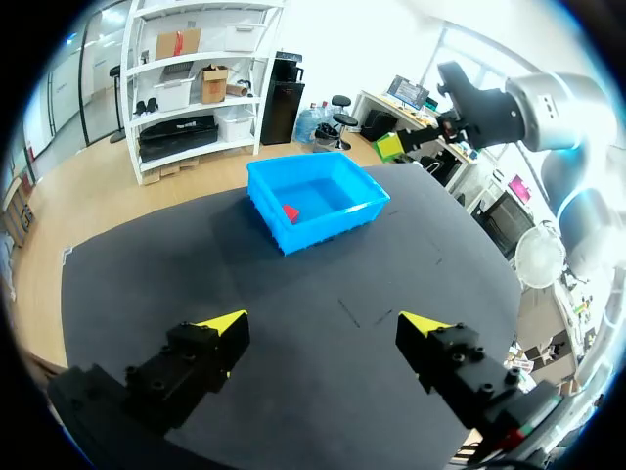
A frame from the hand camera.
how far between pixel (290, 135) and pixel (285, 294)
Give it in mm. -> That's roughly 2057 mm.
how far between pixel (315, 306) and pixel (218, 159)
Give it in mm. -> That's roughly 1768 mm.
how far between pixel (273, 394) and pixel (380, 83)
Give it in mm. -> That's roughly 3172 mm.
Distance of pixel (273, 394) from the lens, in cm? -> I'd say 19 cm.
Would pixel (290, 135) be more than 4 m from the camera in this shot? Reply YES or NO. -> NO
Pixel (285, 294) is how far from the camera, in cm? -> Looks like 28 cm.
